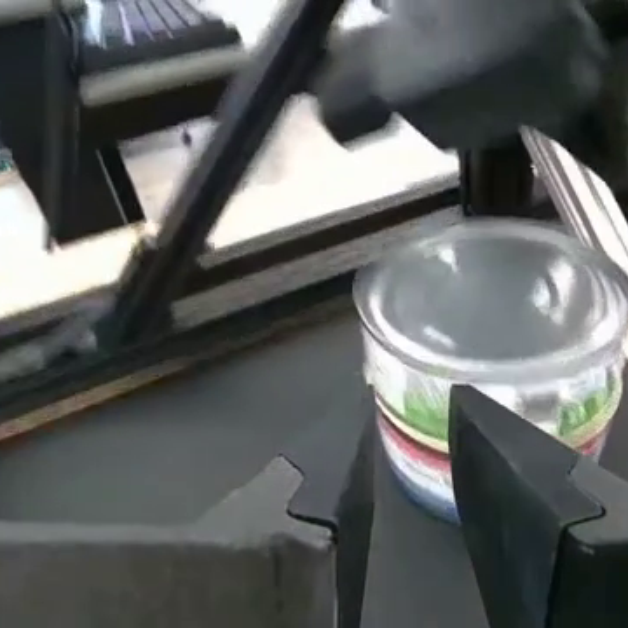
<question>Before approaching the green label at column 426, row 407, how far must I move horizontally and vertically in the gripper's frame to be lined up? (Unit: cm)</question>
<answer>Right 0.9 centimetres; down 2.4 centimetres.</answer>
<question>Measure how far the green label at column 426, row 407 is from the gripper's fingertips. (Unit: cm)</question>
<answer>5.5 centimetres.</answer>
